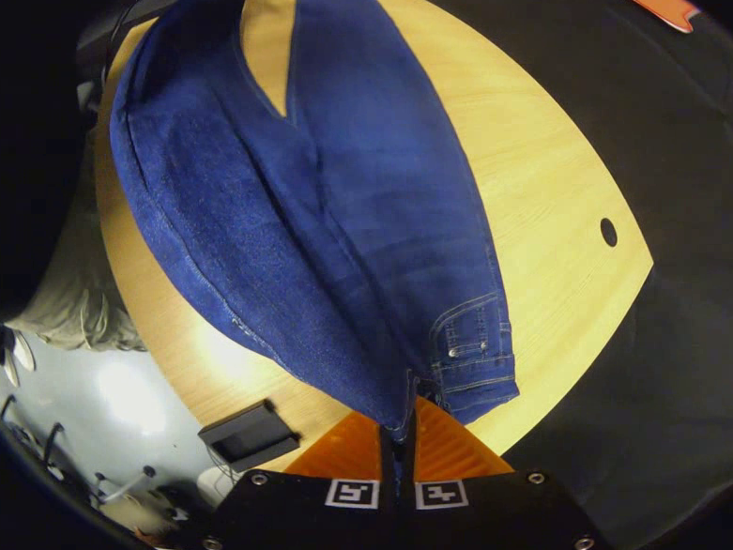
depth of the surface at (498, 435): 28.7 cm
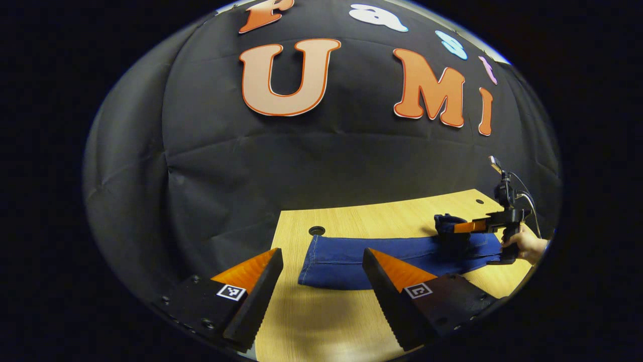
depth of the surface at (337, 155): 52.2 cm
